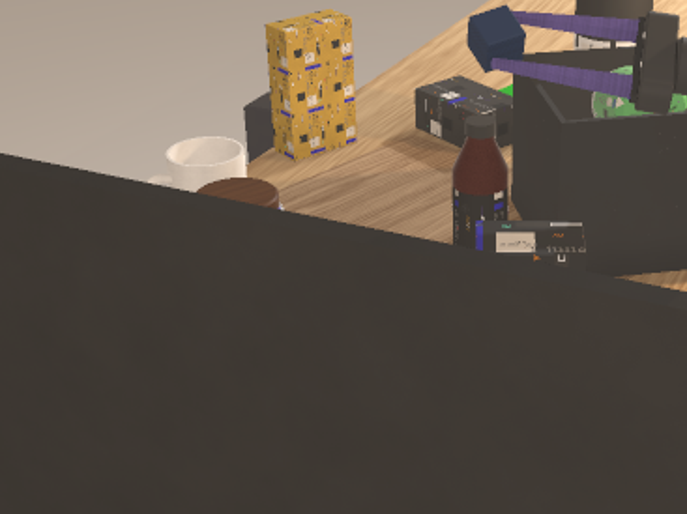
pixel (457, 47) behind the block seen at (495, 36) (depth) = 0.82 m
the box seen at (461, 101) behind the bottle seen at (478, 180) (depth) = 0.36 m
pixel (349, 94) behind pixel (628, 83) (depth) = 0.50 m
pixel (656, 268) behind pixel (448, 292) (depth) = 0.57 m
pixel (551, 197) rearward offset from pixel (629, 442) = 0.57 m
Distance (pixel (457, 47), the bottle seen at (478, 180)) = 0.74 m
